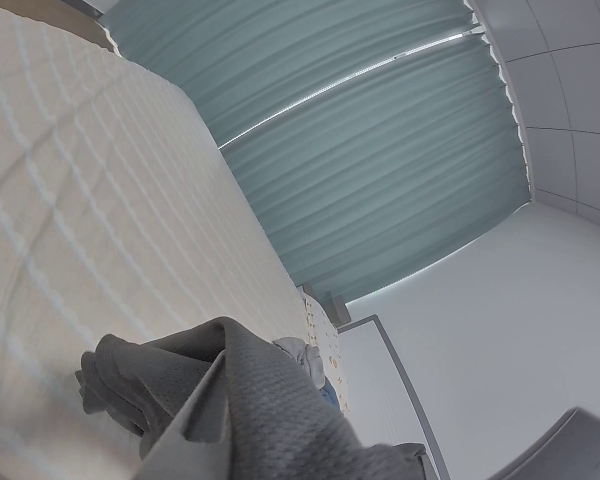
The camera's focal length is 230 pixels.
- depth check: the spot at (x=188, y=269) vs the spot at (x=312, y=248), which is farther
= spot at (x=312, y=248)
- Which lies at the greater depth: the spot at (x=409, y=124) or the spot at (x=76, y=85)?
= spot at (x=409, y=124)
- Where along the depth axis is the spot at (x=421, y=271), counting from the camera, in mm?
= 2064
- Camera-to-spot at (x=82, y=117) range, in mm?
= 293
